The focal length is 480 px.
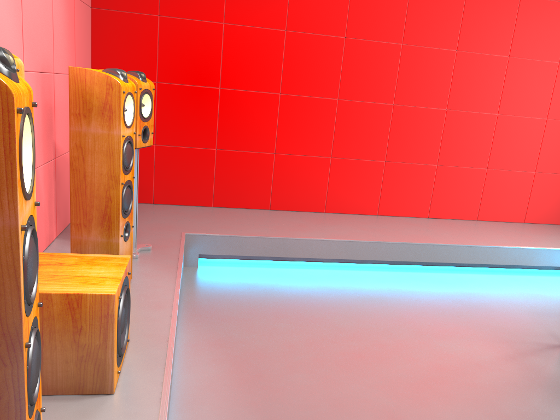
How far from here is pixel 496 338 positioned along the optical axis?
2815 mm

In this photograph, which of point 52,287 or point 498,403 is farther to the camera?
point 498,403

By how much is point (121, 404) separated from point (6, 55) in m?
1.17

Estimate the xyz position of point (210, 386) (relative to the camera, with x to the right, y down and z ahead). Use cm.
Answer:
(-30, 77, 211)

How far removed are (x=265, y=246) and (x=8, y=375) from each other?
269cm

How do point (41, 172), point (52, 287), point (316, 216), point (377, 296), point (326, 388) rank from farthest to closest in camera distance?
point (316, 216) > point (377, 296) > point (41, 172) > point (326, 388) > point (52, 287)

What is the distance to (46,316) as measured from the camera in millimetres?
1500

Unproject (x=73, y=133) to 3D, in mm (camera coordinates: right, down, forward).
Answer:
(-912, -336, 2137)

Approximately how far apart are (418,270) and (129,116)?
2.55 meters

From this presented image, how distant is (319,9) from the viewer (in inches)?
154

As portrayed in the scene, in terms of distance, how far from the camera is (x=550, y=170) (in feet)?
15.1

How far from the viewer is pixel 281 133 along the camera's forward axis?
4.12 metres

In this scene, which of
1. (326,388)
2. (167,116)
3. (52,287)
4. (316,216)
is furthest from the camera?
(316,216)

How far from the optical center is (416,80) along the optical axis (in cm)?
419

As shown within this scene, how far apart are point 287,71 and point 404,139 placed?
120cm

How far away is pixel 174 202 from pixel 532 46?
3.43 metres

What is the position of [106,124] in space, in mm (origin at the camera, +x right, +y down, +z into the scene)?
(-761, -373, 2126)

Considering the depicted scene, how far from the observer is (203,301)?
9.61ft

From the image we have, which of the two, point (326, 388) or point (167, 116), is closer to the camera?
point (326, 388)

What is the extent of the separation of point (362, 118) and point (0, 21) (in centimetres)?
287

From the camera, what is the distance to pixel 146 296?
2354mm

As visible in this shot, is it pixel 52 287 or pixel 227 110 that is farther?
pixel 227 110

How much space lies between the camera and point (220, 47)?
3.87 meters
